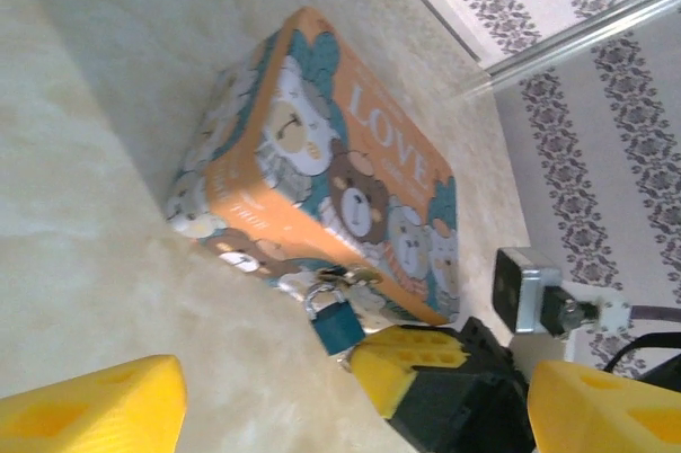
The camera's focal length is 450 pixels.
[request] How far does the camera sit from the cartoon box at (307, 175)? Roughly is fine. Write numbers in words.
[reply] Twenty centimetres.
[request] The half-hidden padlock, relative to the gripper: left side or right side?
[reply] Left.
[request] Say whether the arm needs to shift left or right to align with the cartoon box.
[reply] Left.
